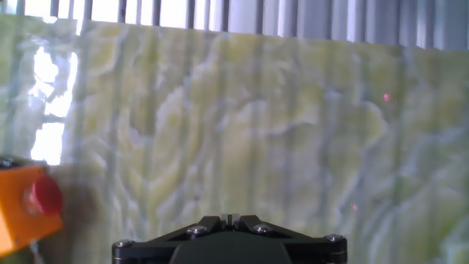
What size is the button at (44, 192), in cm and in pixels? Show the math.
Physical span ≈ 4.0 cm
Endpoints: (36, 179), (58, 214)
Apparent span = √((58 − 36)² + (214 − 179)²) = 41 px
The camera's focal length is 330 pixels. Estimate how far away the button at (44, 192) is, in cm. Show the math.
Depth = focal length × physical span / apparent span = 330 × 4.0 / 41 = 32.2 cm
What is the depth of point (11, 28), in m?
0.375
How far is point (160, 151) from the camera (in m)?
0.364
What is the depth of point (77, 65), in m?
0.371
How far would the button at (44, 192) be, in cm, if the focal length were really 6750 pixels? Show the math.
Depth = focal length × physical span / apparent span = 6750 × 4.0 / 41 = 658.5 cm
